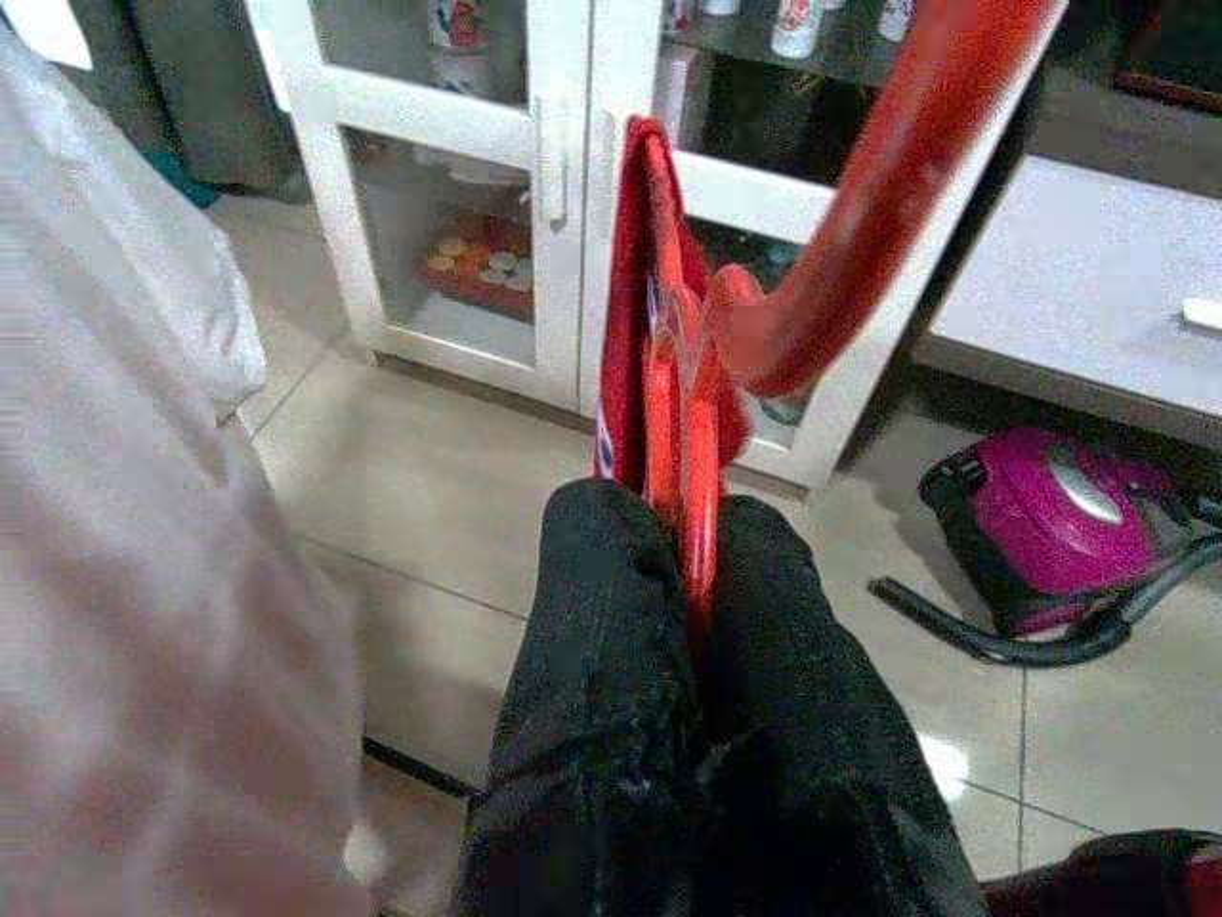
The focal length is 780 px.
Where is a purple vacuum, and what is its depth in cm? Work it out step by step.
Location: (1072, 535)
Opposite edges: (1000, 661), (1104, 453)
Apparent span = sqrt((1104 - 1000)^2 + (661 - 453)^2) = 233 px
True span ≈ 27.4 cm
Distance = focal length * true span / apparent span = 780 * 27.4 / 233 = 91.7 cm
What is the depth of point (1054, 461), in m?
0.895
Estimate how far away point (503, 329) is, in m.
1.070
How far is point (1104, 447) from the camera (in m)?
0.912
